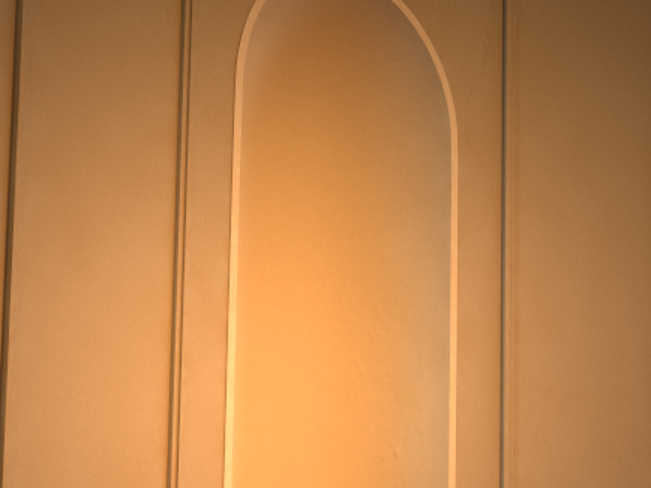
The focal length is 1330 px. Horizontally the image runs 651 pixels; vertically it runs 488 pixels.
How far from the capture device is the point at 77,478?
3.45m

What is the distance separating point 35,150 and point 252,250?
138 cm

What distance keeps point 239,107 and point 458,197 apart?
947 mm

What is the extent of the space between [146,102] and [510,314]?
1.58 meters

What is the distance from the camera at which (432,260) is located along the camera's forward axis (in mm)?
4735

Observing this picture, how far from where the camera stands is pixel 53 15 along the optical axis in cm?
361

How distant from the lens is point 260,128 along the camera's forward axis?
4848 mm

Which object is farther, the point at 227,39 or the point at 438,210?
the point at 438,210

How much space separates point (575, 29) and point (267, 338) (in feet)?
5.34

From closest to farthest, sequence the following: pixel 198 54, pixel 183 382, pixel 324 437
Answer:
pixel 183 382 < pixel 198 54 < pixel 324 437

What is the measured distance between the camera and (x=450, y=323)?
461cm

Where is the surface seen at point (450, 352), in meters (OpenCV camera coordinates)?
(0.43, 0.37, 4.59)

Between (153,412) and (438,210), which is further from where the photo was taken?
(438,210)

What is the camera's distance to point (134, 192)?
12.5 feet

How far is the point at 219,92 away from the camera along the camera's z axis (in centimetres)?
414

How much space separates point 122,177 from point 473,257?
4.81 feet

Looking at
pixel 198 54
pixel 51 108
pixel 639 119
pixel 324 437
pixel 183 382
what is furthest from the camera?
pixel 639 119

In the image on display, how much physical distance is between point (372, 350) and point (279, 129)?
0.86 m

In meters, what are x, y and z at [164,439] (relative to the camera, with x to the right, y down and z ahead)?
(-0.46, 0.55, 3.75)

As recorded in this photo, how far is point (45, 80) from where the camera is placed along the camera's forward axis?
355 cm

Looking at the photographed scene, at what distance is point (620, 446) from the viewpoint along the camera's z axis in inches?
190

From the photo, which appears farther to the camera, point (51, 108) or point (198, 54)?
point (198, 54)

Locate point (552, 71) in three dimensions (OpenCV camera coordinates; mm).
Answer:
(823, -616, 5044)
